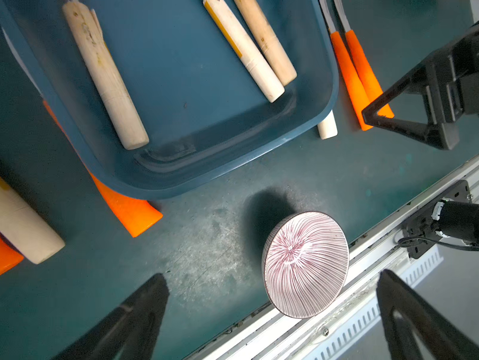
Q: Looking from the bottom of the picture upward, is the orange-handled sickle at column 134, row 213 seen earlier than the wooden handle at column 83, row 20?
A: yes
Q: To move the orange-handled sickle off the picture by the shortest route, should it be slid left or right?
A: left
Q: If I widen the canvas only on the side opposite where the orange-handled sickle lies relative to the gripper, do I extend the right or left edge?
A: right
